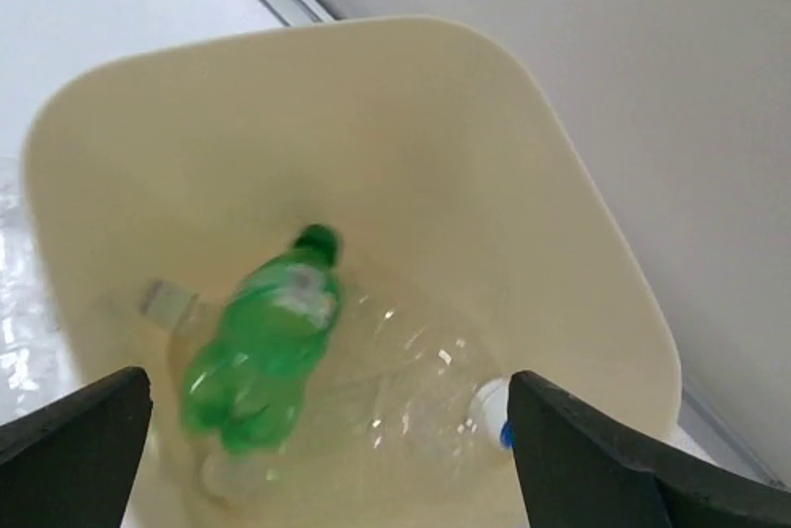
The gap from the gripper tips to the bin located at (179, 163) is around 172 mm.
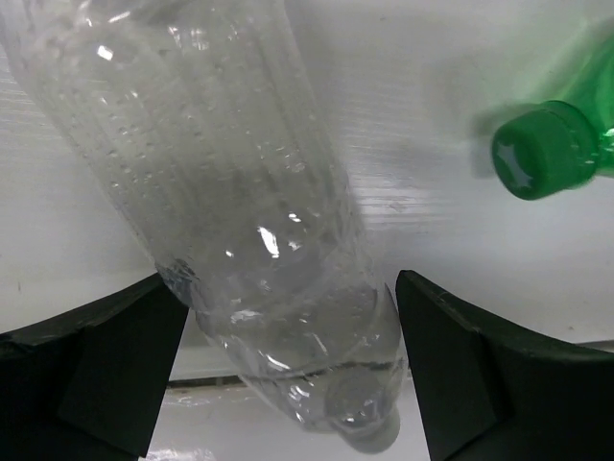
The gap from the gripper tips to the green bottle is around 100 mm.
